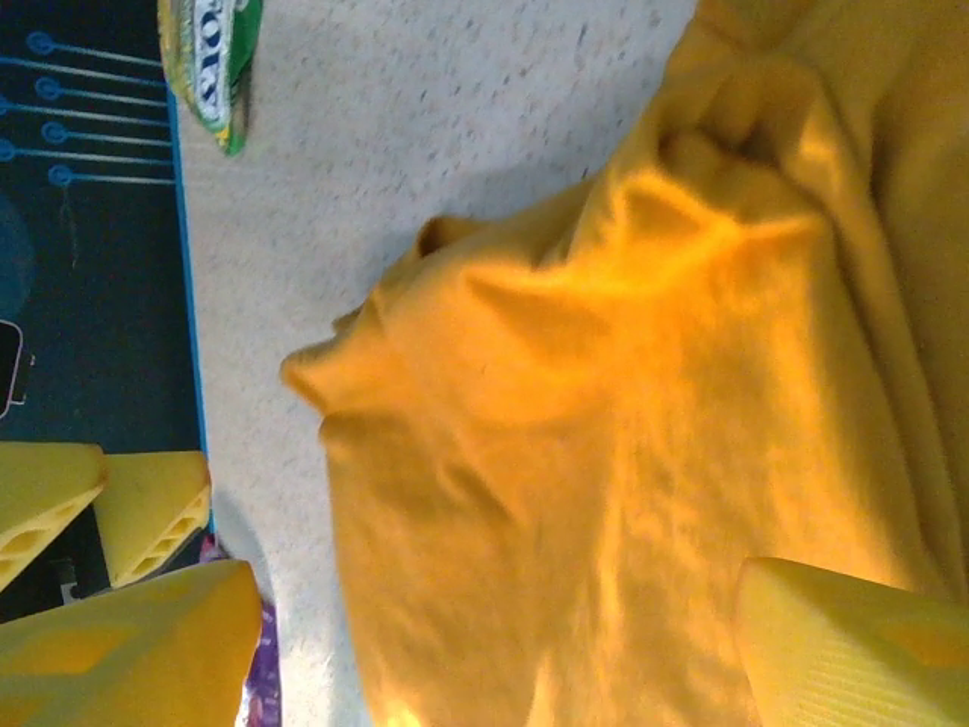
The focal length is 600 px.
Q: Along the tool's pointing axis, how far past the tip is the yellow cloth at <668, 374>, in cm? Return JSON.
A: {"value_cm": 6.0}
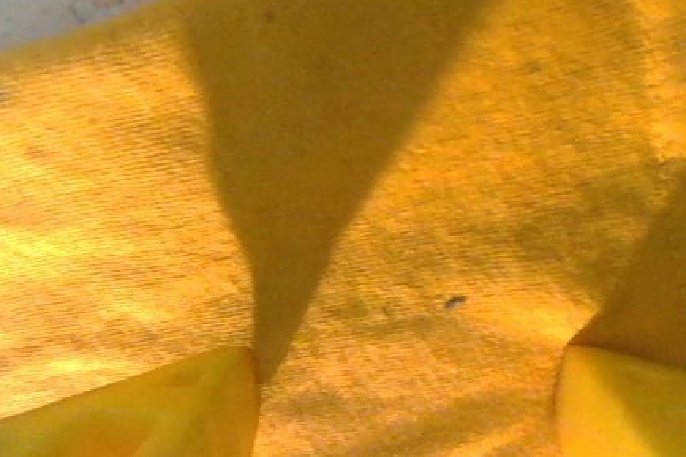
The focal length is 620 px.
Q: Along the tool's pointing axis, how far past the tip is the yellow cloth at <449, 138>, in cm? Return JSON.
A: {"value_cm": 0.5}
